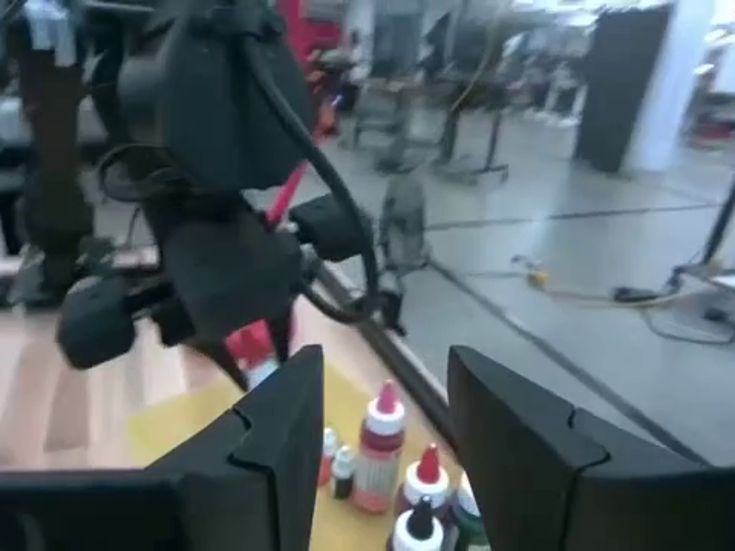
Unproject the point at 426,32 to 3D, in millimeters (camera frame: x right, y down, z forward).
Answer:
(544, -2266, 4683)

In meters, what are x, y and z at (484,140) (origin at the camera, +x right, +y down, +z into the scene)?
(1.180, -1.376, 5.135)

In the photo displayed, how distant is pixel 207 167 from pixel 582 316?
2.747 meters

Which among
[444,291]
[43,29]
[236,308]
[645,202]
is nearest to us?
[236,308]

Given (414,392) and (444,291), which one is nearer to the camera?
(414,392)

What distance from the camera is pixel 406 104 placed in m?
4.946

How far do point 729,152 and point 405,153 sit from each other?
295.5cm

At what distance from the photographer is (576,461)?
0.202 ft

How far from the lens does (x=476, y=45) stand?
15.512 feet

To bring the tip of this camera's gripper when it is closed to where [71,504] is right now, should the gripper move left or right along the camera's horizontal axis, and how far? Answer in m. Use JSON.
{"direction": "left", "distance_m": 0.026}

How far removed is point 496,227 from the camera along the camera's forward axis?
383.9 cm

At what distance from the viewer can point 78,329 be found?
0.258 m

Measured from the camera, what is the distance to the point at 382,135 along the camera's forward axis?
5.061 m

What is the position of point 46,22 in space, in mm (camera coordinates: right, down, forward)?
(-269, -213, 399)

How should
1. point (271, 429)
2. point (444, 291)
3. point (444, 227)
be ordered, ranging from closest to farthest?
point (271, 429) < point (444, 291) < point (444, 227)

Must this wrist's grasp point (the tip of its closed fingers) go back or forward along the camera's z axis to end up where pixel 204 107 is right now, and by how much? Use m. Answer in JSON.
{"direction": "forward", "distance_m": 0.068}

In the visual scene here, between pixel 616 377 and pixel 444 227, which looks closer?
pixel 616 377

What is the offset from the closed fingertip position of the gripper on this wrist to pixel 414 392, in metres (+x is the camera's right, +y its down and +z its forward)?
(0.046, 0.109, 0.437)

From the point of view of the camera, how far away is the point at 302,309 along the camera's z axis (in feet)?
2.310

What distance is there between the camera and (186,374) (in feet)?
1.796

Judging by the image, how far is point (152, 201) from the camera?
0.248 meters

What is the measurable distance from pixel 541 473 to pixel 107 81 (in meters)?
0.243

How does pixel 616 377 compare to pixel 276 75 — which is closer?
pixel 276 75

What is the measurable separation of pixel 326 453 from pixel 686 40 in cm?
522.1

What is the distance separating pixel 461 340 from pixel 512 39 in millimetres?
3569

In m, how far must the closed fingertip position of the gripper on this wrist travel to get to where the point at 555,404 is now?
0.040

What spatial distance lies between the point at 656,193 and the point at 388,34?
9.637 feet
